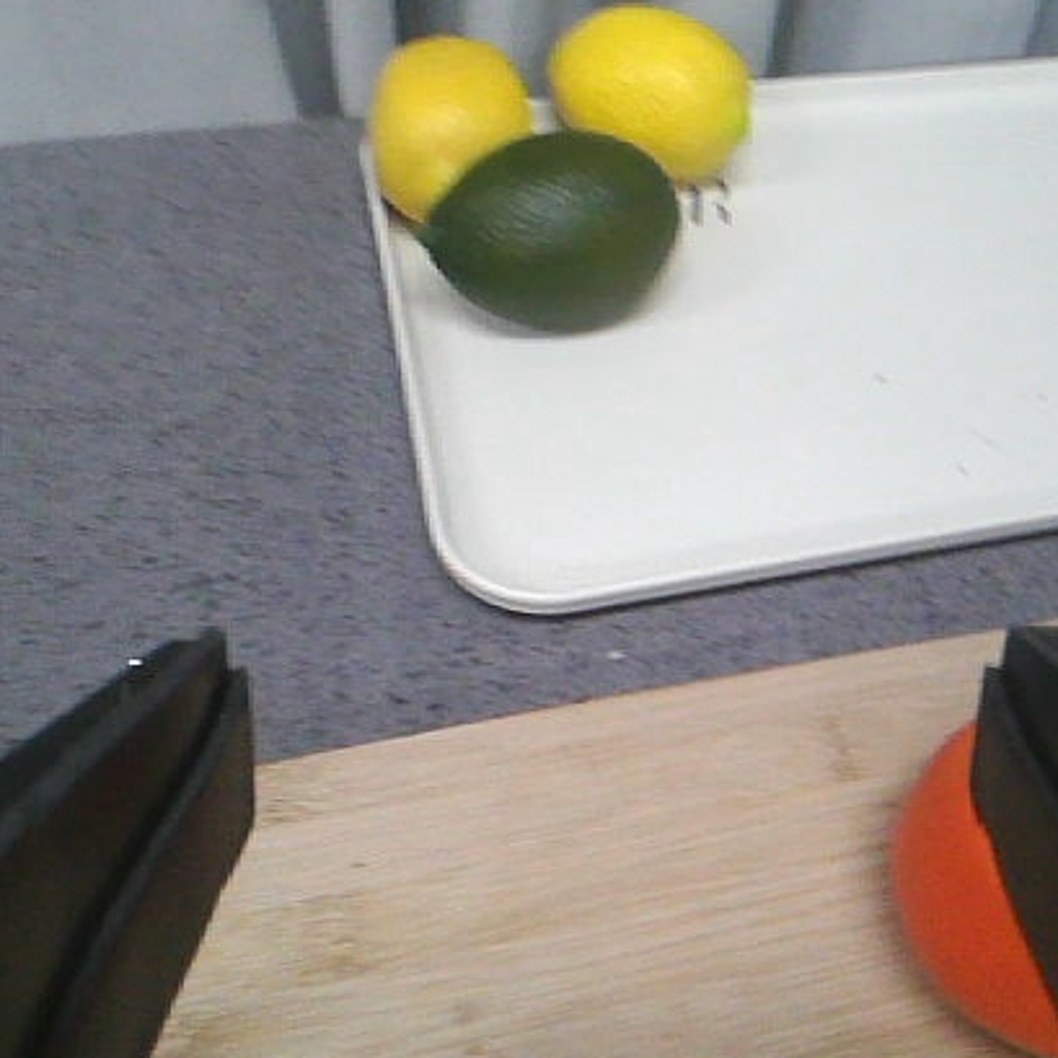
Input: Set the gripper width for the dark green fruit: how wide is it in centimeters? Leave out the unit.
Output: 7.5
Input: What's the camera's distance to the dark green fruit in centimeters? Leave out the unit.
Output: 40.7
Input: Guess how far the orange is from the lens. I need it in centimeters. Leave out the unit.
Output: 25.1
